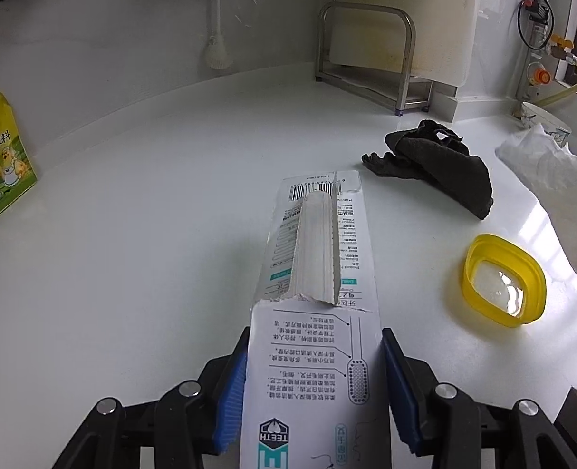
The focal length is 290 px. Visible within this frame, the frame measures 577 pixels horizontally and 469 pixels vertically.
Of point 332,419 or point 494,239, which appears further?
point 494,239

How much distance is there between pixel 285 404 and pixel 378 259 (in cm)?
13.3

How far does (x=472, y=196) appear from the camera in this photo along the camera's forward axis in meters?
0.223

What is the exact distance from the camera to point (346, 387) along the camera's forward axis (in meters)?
0.089

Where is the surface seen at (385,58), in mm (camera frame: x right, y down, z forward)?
(138, -271, 366)

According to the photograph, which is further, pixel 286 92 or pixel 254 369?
pixel 286 92

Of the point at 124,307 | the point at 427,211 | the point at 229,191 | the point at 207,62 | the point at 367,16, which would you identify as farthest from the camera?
the point at 207,62

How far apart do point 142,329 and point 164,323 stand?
0.016m

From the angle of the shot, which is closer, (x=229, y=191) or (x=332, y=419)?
(x=332, y=419)

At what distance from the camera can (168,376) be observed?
0.460 ft

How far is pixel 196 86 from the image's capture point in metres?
0.424

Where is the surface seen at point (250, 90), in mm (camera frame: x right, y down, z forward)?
(-73, -259, 474)

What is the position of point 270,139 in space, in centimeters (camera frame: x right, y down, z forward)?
(-2.3, -11.1, 32.7)

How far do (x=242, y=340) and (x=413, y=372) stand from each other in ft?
0.203

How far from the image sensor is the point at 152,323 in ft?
0.540

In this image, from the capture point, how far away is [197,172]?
284 millimetres

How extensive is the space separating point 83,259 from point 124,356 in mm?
110

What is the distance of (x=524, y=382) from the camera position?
11.9 cm

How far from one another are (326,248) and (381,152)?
0.218 metres

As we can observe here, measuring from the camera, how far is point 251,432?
7.9 centimetres

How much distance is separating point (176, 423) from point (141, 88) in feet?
1.547

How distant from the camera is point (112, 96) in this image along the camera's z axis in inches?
14.09

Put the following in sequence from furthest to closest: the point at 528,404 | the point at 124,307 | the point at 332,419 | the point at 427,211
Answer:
the point at 427,211
the point at 124,307
the point at 332,419
the point at 528,404
